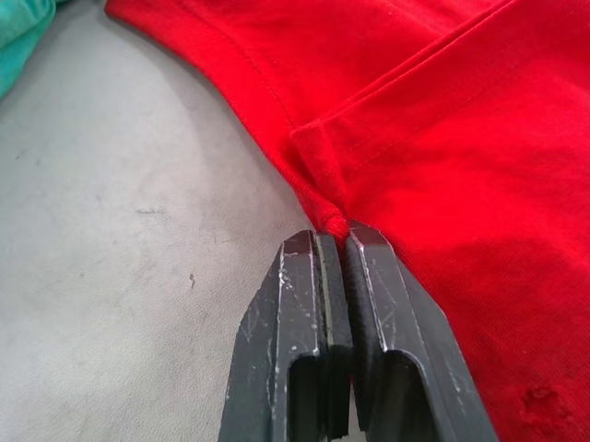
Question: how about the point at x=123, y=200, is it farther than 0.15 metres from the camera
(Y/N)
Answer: N

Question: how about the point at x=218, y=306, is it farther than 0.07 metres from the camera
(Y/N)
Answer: Y

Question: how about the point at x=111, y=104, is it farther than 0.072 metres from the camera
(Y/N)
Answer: Y

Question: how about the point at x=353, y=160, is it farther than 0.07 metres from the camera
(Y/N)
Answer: Y

